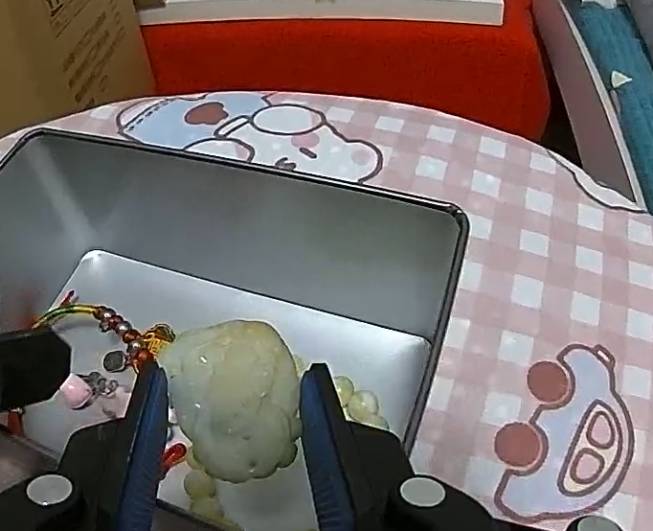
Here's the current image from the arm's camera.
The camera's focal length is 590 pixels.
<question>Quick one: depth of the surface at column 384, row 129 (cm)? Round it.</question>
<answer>About 26 centimeters from the camera.</answer>
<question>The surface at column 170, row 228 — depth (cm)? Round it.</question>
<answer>Depth: 20 centimeters.</answer>
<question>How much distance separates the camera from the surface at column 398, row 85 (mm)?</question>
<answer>That's 1052 millimeters.</answer>
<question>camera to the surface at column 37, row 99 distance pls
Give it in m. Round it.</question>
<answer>Looks like 0.72 meters.</answer>
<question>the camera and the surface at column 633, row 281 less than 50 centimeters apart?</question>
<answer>yes</answer>
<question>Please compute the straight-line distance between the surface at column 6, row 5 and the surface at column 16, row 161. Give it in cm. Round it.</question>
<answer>My estimate is 59 centimeters.</answer>
